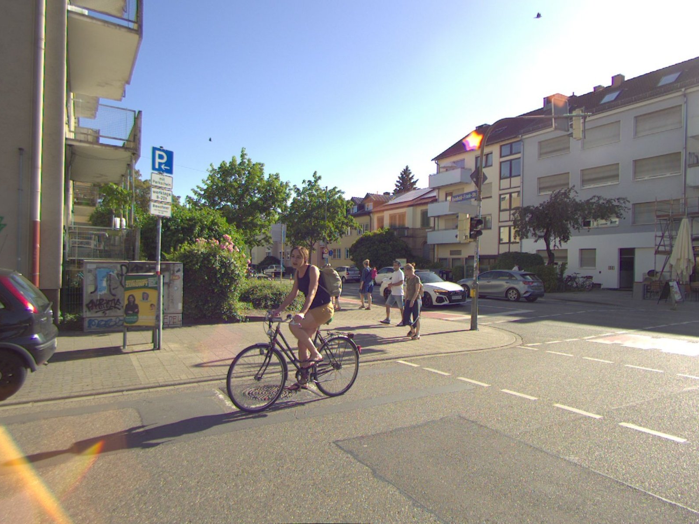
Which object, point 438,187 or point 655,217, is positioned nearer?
point 655,217

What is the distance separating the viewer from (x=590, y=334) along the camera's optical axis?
10.4m

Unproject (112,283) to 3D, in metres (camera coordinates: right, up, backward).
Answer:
(-4.95, -0.42, -8.73)

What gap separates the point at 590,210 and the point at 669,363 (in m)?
21.6

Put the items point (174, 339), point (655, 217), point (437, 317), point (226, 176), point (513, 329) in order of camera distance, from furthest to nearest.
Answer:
point (226, 176), point (655, 217), point (437, 317), point (513, 329), point (174, 339)

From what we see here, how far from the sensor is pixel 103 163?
1153 centimetres

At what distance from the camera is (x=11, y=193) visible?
26.3 feet

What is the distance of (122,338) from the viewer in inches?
307

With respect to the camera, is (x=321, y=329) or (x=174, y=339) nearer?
(x=321, y=329)

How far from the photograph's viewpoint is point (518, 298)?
20.3m

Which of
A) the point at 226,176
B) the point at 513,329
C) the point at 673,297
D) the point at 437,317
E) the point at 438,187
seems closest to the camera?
the point at 513,329

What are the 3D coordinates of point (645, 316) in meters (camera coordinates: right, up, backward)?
(8.98, -1.60, -13.60)

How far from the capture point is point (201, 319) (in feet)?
33.0

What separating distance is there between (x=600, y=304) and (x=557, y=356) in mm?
11929

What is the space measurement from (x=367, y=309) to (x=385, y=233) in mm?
29348

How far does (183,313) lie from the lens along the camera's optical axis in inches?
388

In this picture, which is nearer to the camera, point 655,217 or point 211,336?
point 211,336

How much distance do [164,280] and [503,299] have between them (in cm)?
1422

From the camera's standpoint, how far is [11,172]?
8.03m

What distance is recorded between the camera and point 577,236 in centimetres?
3282

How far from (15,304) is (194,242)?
556 cm

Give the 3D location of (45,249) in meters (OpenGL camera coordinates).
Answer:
(-6.12, 0.23, -8.32)

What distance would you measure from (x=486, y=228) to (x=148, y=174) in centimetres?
3625
